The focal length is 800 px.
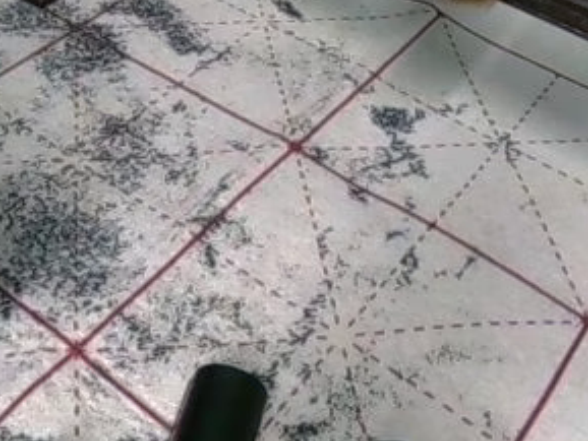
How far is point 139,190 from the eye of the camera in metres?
0.24

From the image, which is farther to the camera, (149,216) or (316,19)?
(316,19)

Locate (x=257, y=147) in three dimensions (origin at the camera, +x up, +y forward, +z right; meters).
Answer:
(0.024, 0.259, -0.012)

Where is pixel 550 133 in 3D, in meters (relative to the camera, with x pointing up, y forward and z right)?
(0.030, 0.283, 0.085)

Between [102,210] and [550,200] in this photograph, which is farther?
[550,200]

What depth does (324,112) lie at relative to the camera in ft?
0.90

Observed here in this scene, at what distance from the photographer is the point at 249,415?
18.5 centimetres

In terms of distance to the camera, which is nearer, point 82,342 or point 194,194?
point 82,342

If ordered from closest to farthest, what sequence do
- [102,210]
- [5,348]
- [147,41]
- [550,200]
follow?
[5,348], [102,210], [550,200], [147,41]

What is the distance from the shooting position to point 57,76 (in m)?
0.27

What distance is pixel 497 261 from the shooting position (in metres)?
0.24

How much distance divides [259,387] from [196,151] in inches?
3.59

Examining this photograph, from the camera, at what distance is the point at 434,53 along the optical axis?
0.30 metres

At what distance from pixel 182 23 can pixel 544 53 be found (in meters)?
0.14

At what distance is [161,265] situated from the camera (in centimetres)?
22.3

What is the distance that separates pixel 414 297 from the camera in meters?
0.23

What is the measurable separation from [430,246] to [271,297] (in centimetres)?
5.2

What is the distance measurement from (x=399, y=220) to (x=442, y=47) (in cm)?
9.1

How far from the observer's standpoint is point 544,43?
1.041 feet

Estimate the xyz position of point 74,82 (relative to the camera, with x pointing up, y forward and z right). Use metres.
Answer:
(0.048, 0.268, -0.076)

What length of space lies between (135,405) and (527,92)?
0.18 meters

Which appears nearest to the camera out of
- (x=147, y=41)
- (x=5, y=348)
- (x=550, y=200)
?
(x=5, y=348)

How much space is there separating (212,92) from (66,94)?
0.164 feet
